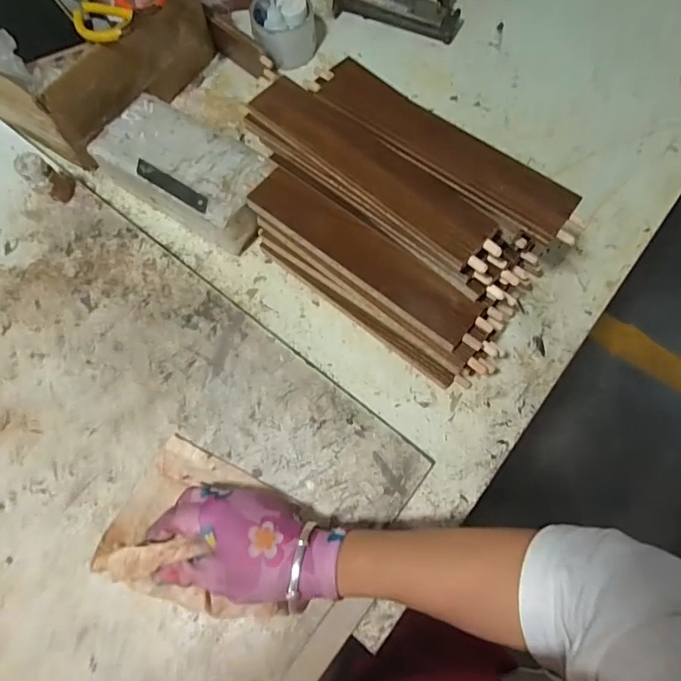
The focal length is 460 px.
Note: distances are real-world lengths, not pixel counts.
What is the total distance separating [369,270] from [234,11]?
20.31 inches

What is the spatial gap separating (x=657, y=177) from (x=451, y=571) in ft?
1.71

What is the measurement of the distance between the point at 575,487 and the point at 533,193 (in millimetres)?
1094

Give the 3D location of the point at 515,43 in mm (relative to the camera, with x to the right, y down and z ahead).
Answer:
(245, -414, 627)

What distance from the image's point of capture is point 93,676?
1.301 ft

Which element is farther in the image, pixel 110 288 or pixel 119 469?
pixel 110 288

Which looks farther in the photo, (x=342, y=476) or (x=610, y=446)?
(x=610, y=446)

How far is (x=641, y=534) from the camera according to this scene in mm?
1153

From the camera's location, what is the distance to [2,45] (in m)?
0.45

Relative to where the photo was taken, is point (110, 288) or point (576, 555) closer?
point (576, 555)

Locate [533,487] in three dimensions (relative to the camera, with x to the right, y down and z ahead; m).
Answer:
(0.523, 0.399, 1.260)

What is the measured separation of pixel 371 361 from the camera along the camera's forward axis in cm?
48.5

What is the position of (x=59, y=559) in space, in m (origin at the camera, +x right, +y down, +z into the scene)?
(-0.249, 0.194, 0.427)

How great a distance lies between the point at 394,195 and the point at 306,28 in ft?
1.22

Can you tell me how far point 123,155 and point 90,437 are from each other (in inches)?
11.94

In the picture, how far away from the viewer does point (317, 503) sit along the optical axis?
1.400 ft

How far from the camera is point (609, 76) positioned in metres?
0.60

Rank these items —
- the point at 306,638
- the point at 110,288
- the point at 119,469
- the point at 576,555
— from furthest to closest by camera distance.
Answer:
the point at 110,288, the point at 119,469, the point at 306,638, the point at 576,555

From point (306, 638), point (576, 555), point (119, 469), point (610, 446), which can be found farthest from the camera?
point (610, 446)

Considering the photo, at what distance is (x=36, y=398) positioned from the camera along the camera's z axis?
47.1 centimetres

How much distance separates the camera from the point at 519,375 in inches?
18.49

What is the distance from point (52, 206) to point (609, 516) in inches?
52.87

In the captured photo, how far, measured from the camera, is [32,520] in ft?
1.44
